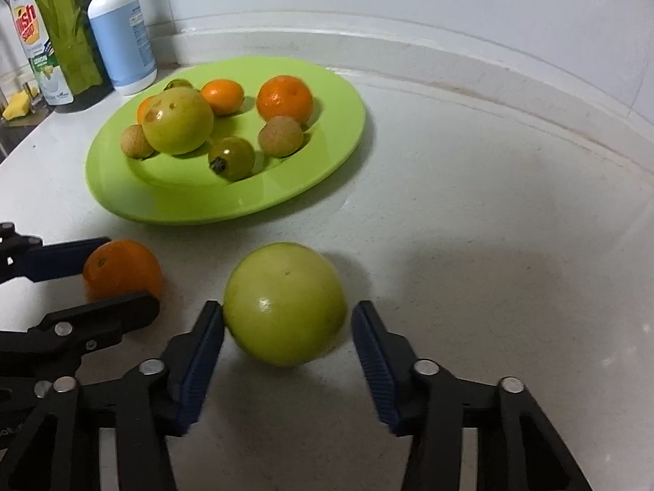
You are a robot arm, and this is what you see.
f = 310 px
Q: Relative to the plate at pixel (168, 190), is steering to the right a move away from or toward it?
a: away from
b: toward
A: a
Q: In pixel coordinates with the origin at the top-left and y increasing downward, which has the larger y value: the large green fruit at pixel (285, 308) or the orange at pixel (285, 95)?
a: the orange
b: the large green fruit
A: b
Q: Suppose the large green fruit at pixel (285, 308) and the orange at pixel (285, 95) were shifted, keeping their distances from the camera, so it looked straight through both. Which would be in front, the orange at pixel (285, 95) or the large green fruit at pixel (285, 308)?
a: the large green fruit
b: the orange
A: a
